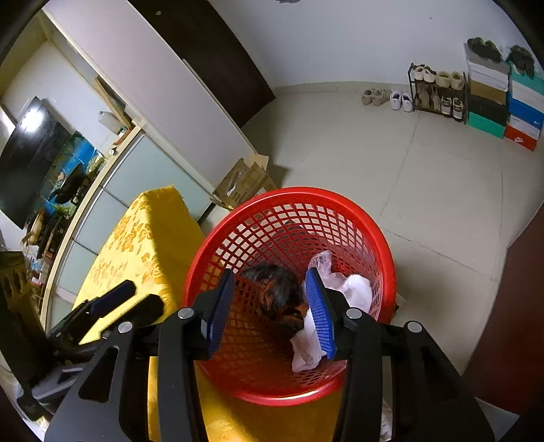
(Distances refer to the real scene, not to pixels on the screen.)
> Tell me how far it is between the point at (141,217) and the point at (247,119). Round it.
approx. 195 cm
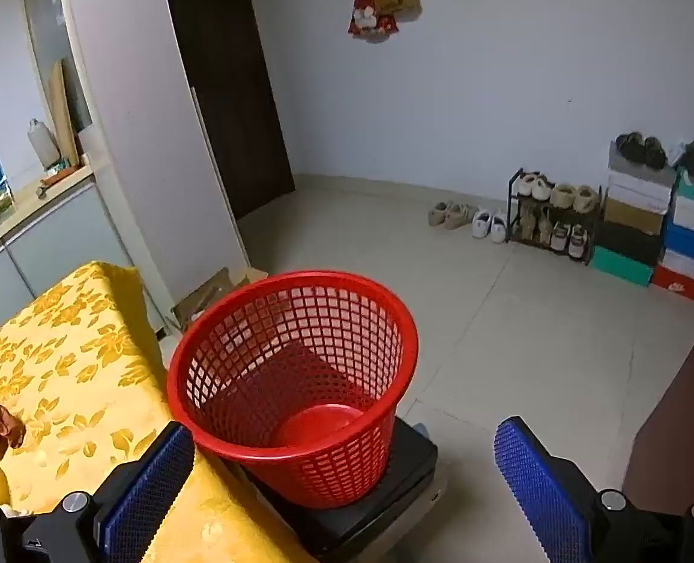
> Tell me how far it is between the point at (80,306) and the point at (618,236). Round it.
approx. 168 cm
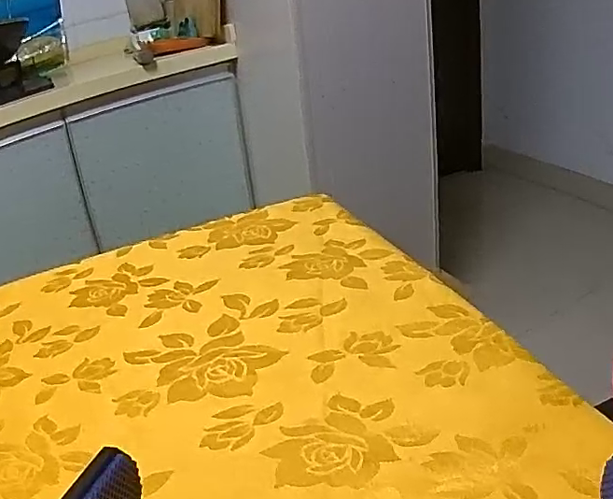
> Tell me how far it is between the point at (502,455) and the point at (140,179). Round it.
approx. 107 cm
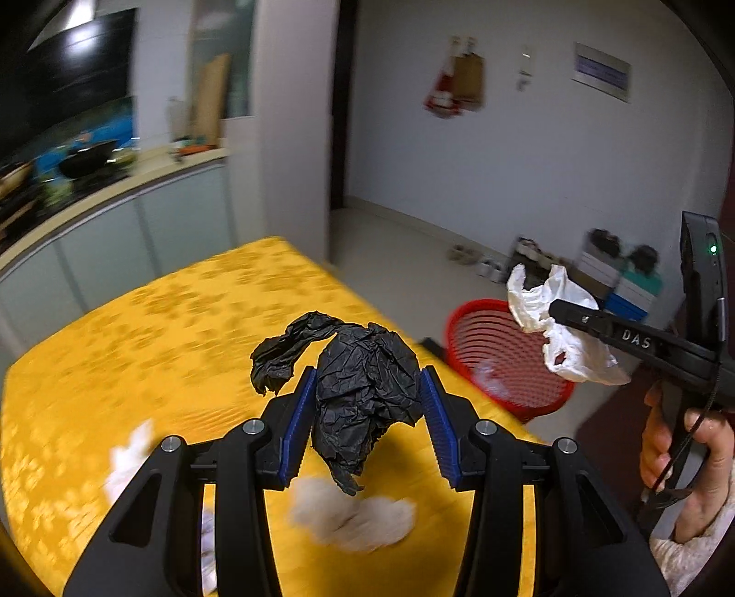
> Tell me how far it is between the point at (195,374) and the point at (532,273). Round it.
approx. 180 cm
